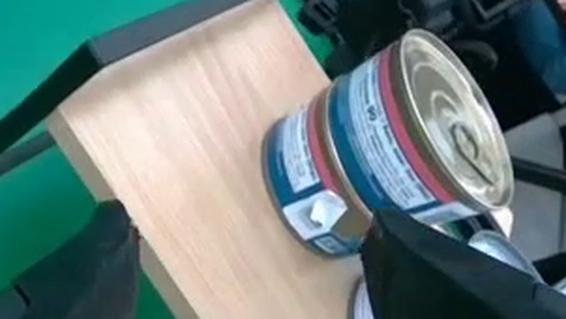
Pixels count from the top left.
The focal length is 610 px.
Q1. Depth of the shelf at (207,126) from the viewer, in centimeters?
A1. 28.5 cm

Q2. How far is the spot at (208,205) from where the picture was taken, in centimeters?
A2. 26.6 cm

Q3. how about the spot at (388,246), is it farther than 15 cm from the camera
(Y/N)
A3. N

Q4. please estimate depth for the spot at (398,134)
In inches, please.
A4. 10.0 in

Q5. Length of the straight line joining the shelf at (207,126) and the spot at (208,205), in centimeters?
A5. 4.1 cm

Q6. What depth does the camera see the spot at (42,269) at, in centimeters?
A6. 7.6 cm

